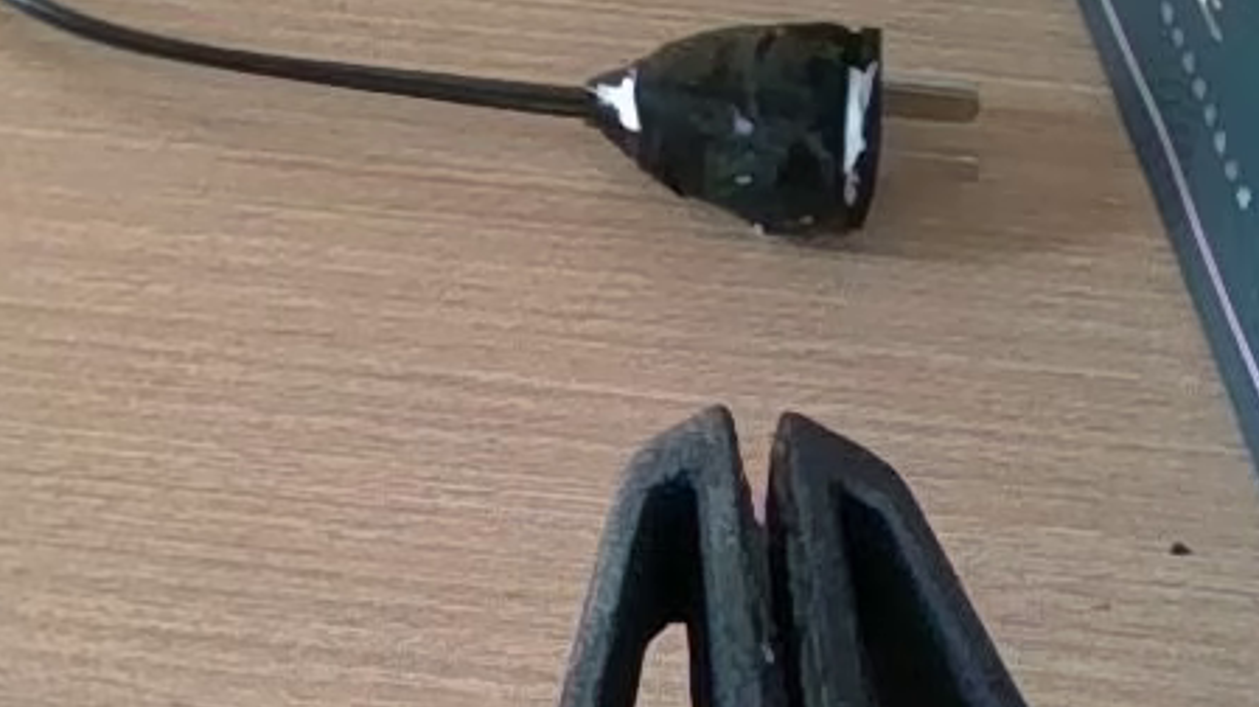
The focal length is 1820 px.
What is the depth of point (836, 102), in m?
0.256
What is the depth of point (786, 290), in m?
0.270
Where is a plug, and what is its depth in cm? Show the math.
Position in the image: (752, 105)
Edge pixels: (783, 23), (783, 234)
Size in pixels = 234 - 23 = 211 px
Real size ≈ 3.0 cm
Distance from the camera = focal length × real size / size in pixels = 1820 × 3.0 / 211 = 25.9 cm
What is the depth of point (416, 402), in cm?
25.9
